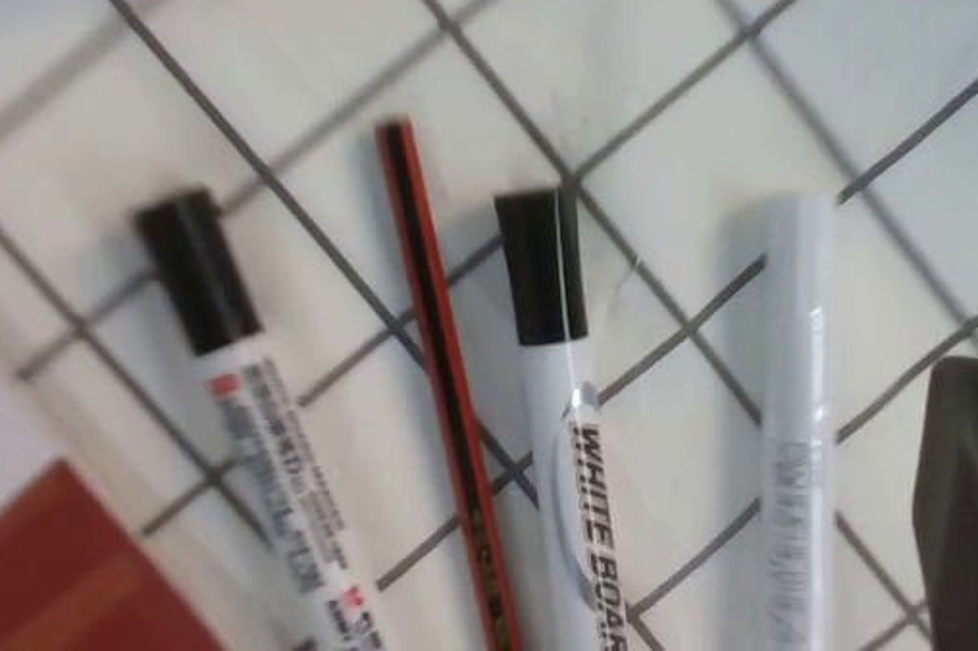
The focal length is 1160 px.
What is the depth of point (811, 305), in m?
0.244
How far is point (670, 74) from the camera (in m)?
0.238
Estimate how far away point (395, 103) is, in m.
0.234
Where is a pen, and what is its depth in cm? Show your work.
Location: (538, 222)
Edge pixels: (532, 426), (598, 417)
Size in pixels = sqrt((598 - 532)^2 + (426 - 417)^2) = 67 px
Actual size ≈ 1.3 cm
Distance from the camera = focal length * actual size / size in pixels = 1160 * 1.3 / 67 = 22.5 cm
